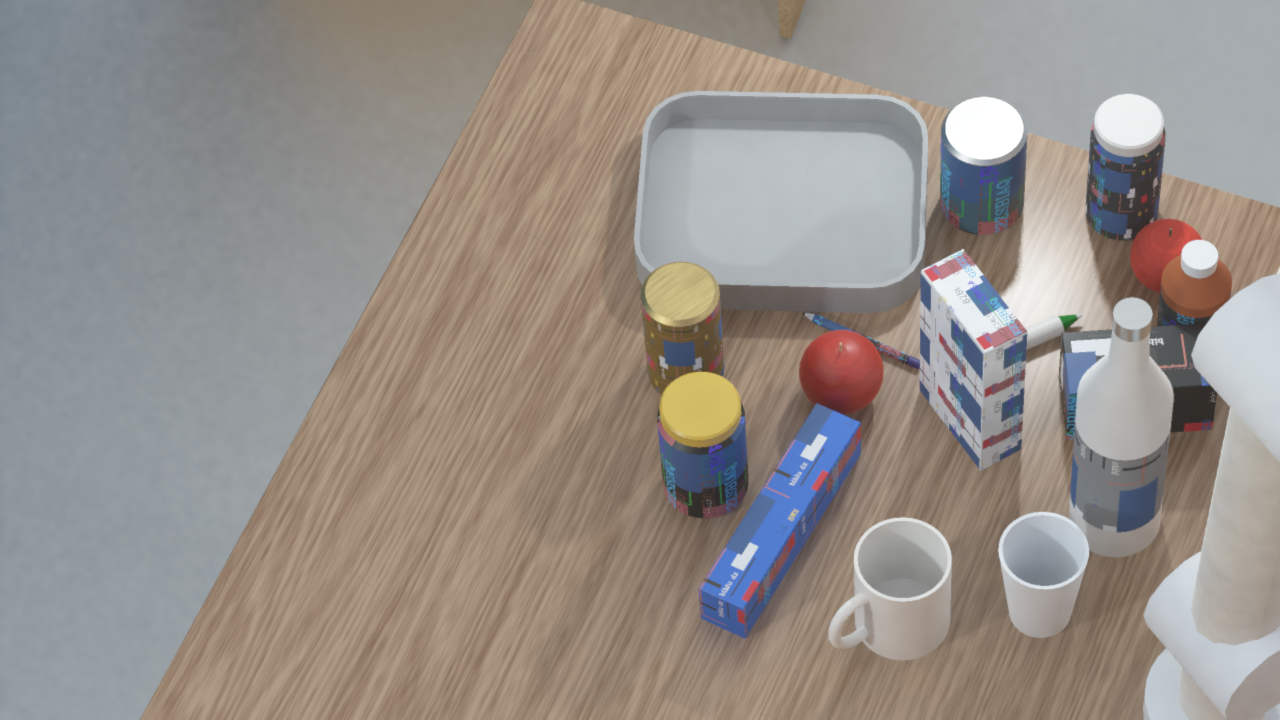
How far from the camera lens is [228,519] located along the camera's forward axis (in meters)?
4.277

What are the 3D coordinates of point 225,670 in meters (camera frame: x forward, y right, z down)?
(3.233, -0.341, 0.256)

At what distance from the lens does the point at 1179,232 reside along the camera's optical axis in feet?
11.010

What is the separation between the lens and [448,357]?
3.395 meters

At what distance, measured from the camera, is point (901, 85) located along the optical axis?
4559 mm

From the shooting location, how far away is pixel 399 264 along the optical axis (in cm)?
345.3

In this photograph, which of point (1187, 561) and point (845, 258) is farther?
point (845, 258)

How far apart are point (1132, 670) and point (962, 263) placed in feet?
1.176

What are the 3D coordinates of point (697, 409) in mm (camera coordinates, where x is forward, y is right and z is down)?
(3202, 47, 40)

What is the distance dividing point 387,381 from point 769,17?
53.63 inches

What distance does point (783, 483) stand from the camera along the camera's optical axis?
3.247 meters

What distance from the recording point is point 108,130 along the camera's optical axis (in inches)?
180.48

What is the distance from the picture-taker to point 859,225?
3.446 meters

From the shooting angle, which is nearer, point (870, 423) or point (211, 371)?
point (870, 423)

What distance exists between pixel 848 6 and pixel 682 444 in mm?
1521

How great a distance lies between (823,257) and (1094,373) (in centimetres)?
40.2

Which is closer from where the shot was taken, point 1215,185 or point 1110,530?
point 1110,530
